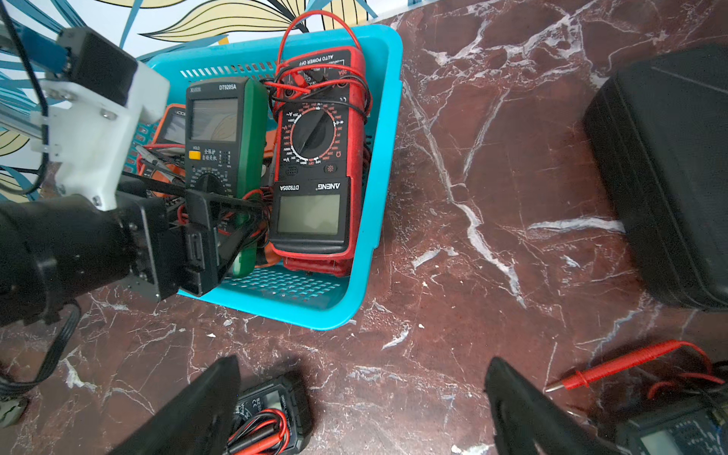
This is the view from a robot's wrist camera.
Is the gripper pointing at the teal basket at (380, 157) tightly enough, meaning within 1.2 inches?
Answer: no
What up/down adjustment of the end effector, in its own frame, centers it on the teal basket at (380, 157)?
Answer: 1.6 inches up
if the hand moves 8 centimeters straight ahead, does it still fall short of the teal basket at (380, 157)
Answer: yes
